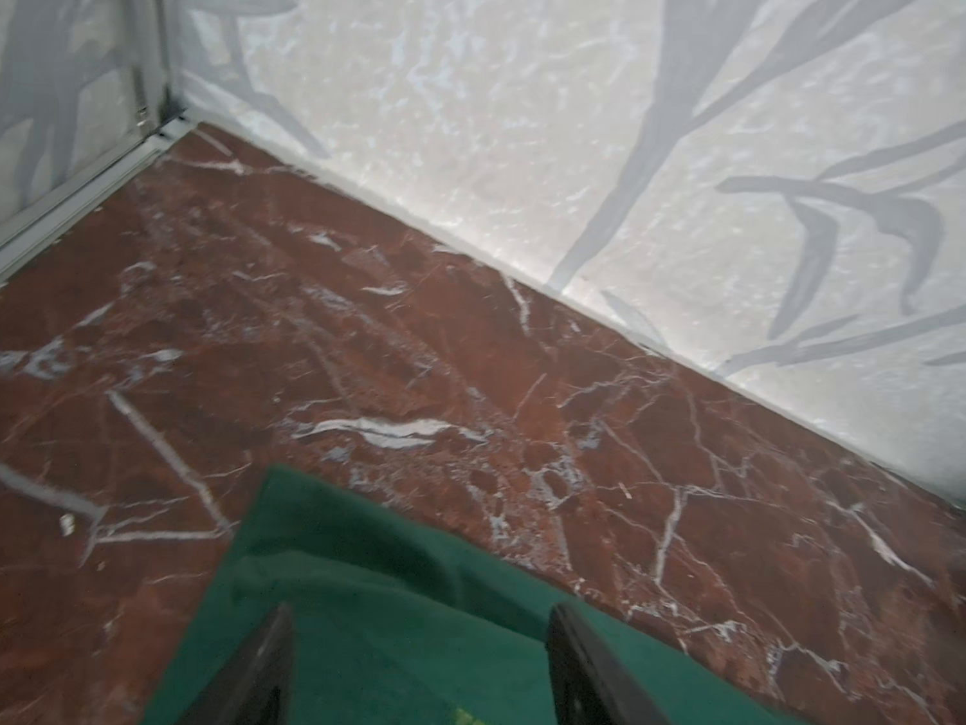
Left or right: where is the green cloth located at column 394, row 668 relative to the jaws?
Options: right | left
left
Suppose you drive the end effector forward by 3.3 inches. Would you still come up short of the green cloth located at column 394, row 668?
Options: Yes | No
No
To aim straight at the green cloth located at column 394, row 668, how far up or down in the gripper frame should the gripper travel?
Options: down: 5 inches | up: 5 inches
down: 5 inches
